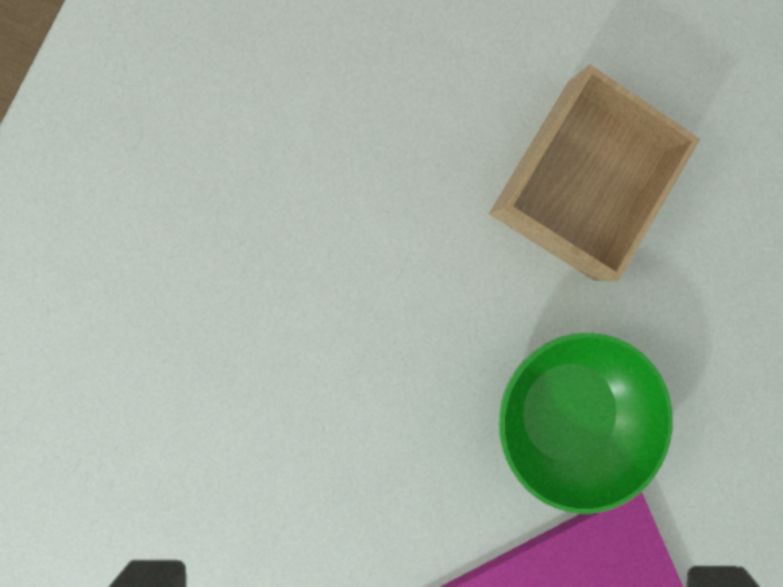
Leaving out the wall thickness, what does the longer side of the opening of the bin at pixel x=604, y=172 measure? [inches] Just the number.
3.5
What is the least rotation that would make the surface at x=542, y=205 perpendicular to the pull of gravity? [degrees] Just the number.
0
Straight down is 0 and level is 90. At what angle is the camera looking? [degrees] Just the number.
5
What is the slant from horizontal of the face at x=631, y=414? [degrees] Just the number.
42
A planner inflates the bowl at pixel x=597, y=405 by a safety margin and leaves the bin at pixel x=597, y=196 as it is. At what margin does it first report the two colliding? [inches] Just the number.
1.2
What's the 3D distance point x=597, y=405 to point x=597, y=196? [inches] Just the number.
5.1
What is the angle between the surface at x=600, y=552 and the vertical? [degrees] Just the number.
90
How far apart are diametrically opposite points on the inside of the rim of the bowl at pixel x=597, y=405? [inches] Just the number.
3.9
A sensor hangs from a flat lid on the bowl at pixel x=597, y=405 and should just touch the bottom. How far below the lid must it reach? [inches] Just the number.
1.2
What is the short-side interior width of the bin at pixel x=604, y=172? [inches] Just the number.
2.8
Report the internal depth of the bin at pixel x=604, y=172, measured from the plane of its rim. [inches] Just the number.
1.3
